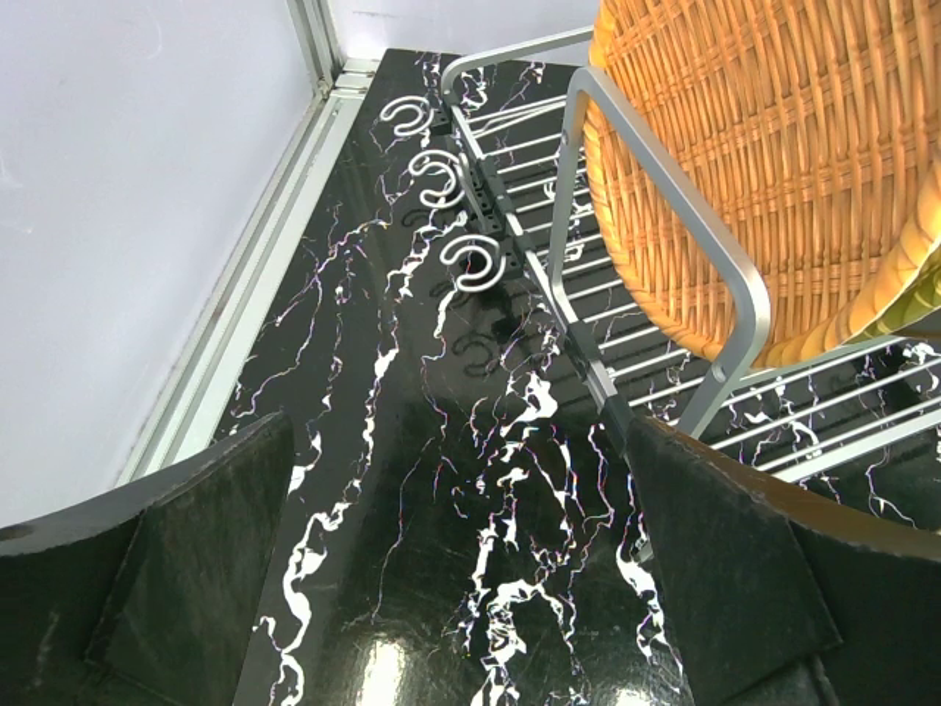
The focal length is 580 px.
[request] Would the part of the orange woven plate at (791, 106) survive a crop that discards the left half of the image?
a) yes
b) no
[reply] a
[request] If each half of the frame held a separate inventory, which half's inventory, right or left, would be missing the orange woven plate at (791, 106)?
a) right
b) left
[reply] b
